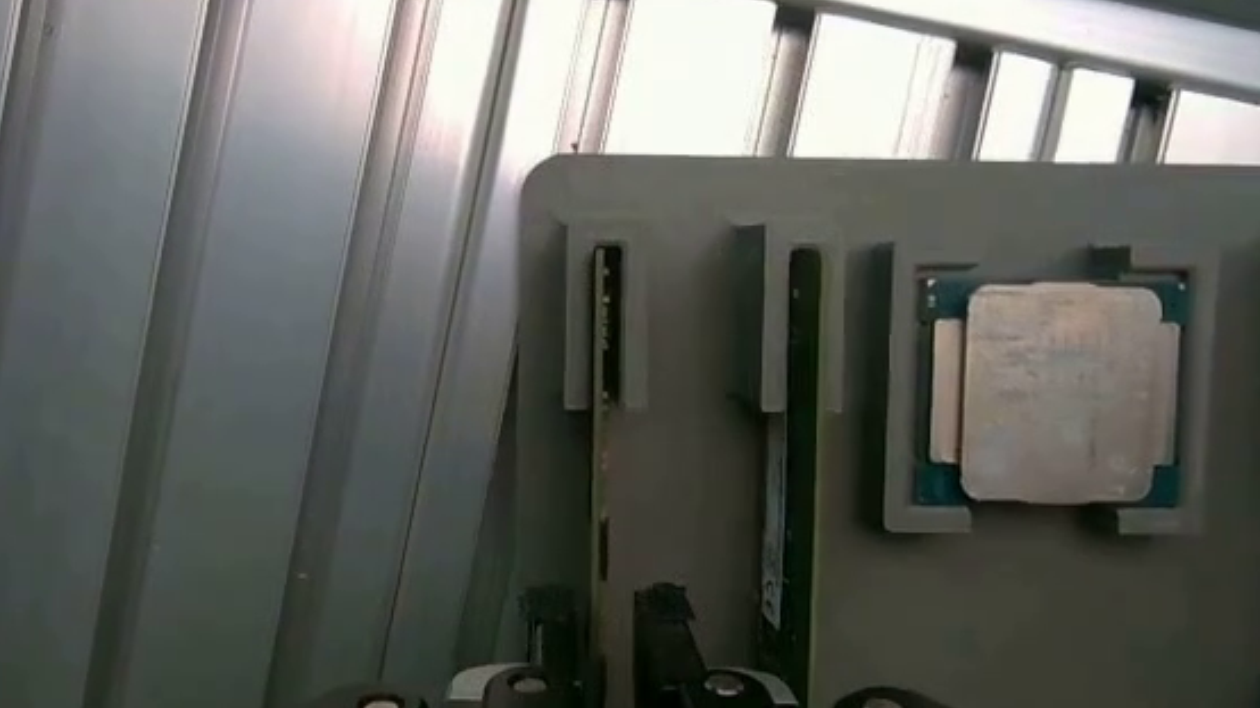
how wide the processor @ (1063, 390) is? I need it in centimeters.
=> Around 4.9 centimeters
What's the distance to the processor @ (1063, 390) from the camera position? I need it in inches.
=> Around 6.8 inches
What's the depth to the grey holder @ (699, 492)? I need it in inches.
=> Around 7.4 inches
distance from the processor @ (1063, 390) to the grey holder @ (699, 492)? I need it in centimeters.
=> Around 7.4 centimeters
